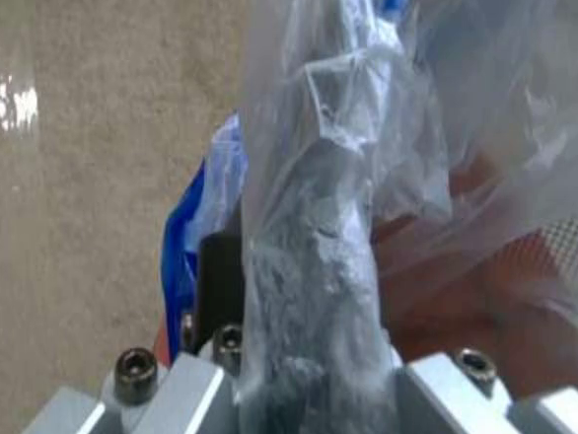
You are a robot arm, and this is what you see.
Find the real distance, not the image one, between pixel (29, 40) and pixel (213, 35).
23 cm

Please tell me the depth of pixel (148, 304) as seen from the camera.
46 cm

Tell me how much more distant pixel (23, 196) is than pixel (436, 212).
27 cm

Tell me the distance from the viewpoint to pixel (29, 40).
50 cm

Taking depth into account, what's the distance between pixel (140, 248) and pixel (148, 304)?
5 cm

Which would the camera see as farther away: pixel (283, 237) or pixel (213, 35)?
pixel (213, 35)

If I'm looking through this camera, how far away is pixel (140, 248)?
48 cm

